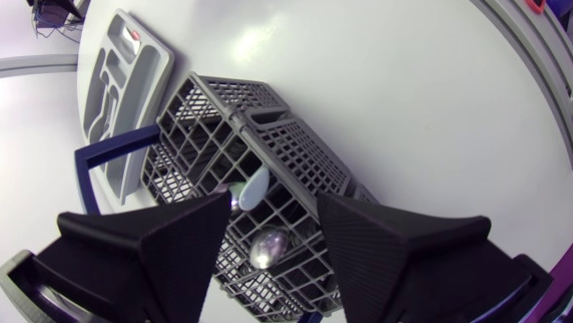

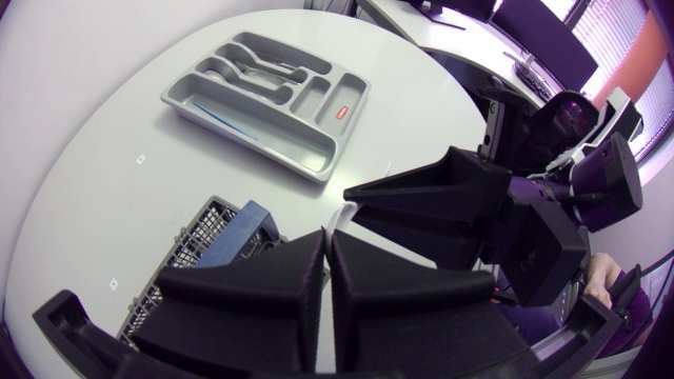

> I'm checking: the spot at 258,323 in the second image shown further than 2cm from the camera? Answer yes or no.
yes
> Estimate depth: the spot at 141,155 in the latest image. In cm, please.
Looks like 35.1cm.
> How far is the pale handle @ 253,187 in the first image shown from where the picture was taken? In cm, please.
About 12.8cm from the camera.
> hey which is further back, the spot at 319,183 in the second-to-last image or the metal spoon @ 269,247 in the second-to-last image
I think the spot at 319,183 in the second-to-last image.
